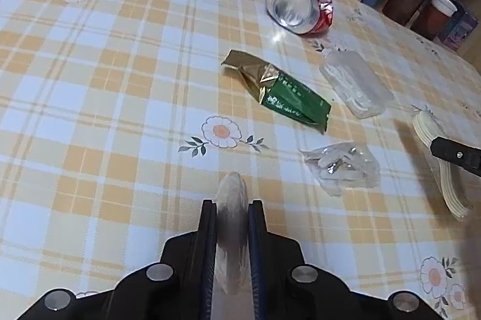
How wide is the green-and-gold sachet at pixel (x=277, y=91) where the fingers would close on it (centimetres)?
3.6 centimeters.

Is the crushed red can at pixel (x=299, y=8) nearer the camera than the green-and-gold sachet at pixel (x=277, y=91), or is it the reverse?
The green-and-gold sachet.

Roughly how long would you say the green-and-gold sachet at pixel (x=277, y=91) is (centimetres)?
11.1 centimeters.

